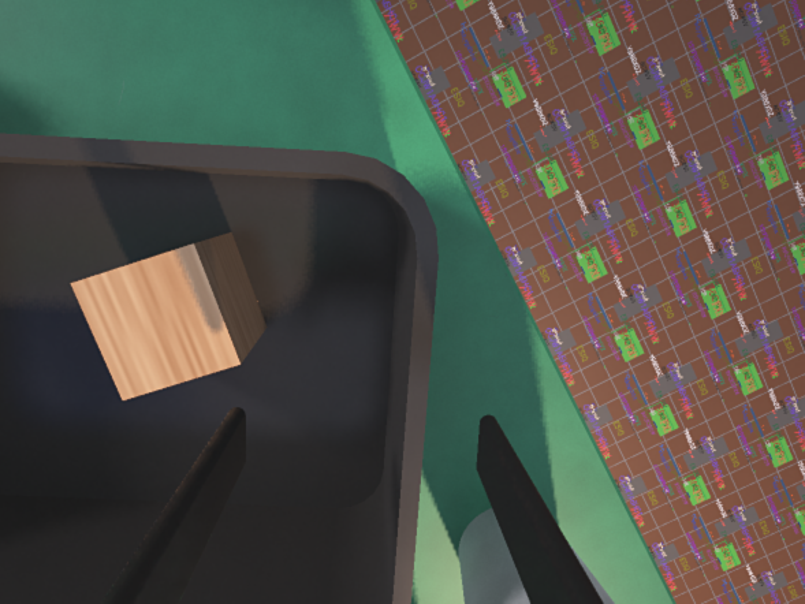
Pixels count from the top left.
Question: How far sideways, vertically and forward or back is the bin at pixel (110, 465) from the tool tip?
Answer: 12.3 centimeters to the left / 5.2 centimeters down / 7.1 centimeters forward

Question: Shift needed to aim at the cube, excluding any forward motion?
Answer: 6.7 centimeters to the left / 3.4 centimeters up

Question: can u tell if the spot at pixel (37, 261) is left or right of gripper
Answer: left

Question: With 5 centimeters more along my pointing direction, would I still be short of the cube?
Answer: no

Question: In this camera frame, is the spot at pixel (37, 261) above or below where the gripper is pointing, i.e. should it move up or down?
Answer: up

